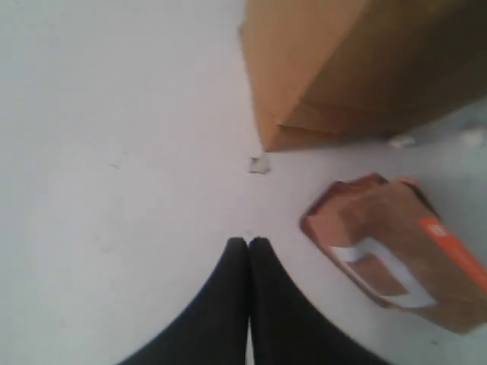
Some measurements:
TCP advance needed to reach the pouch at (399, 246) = 4 in
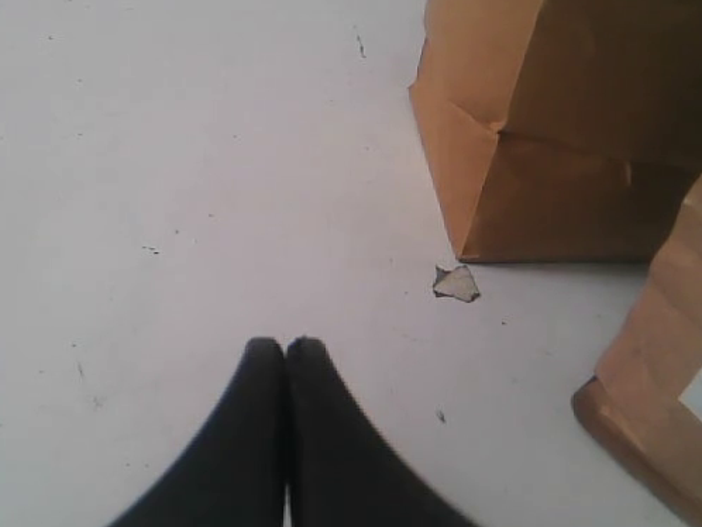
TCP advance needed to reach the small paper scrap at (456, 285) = 7 in
